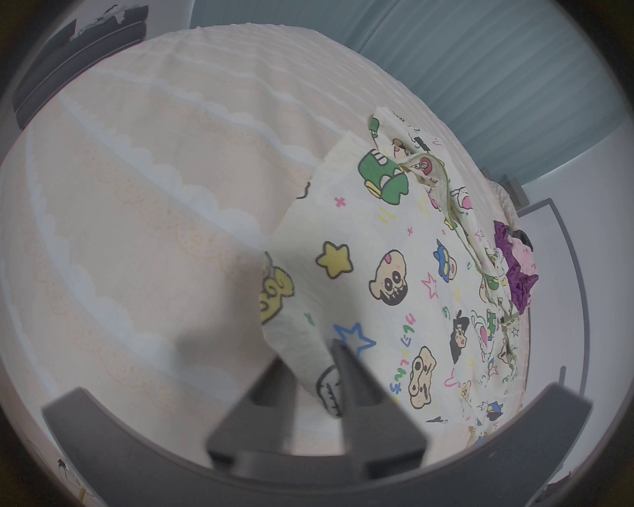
**Question:** The surface at x=271, y=119 — depth? No need to be exact.
**Answer:** approximately 12 cm

**Question:** The surface at x=336, y=267 — depth? No need to be exact.
**Answer:** approximately 10 cm

**Question:** The surface at x=249, y=213 — depth? No need to be exact.
**Answer:** approximately 9 cm

**Question:** The surface at x=263, y=234 — depth? No need to be exact.
**Answer:** approximately 9 cm

**Question:** The surface at x=291, y=187 — depth? No need to be exact.
**Answer:** approximately 11 cm

